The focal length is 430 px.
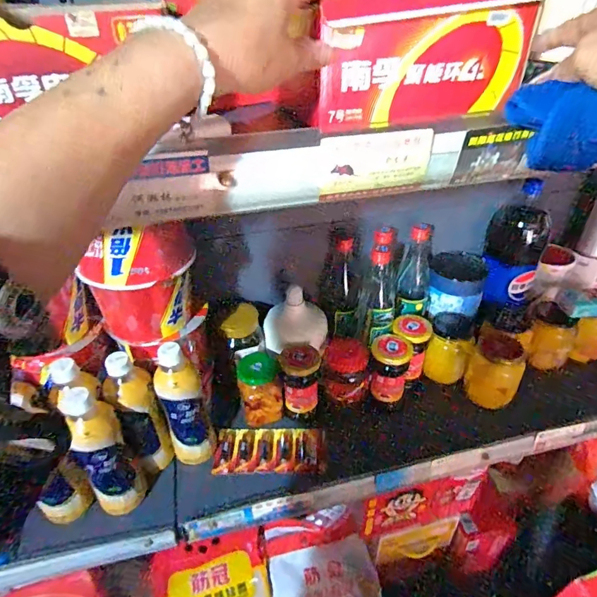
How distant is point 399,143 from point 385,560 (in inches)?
33.75

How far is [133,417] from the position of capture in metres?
0.54

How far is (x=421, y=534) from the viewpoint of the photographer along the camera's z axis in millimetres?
871

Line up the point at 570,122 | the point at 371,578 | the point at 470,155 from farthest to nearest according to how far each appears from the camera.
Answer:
the point at 371,578 → the point at 470,155 → the point at 570,122

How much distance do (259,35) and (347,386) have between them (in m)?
0.56

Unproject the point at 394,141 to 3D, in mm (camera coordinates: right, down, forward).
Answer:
(72, -117, 320)

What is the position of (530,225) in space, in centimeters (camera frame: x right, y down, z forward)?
(38.2, -12.0, 70.3)

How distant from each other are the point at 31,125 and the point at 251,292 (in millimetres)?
516

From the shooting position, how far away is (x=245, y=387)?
25.73 inches

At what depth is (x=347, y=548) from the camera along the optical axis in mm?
904

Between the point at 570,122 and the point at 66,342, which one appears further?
the point at 66,342

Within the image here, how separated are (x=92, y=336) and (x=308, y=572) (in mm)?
675

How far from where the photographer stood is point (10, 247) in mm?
169

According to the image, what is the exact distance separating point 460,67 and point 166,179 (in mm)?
245

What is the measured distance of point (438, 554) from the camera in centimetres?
88.6

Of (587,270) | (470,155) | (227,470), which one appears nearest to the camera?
(470,155)

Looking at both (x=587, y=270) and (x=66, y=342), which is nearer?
(x=66, y=342)

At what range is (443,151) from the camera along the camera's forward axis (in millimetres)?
335

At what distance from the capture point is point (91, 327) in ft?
1.90

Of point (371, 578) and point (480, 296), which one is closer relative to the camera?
point (480, 296)

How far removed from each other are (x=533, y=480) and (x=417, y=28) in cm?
91.3

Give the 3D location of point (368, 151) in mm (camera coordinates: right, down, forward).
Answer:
(52, -110, 319)

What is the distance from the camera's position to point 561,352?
2.421 ft
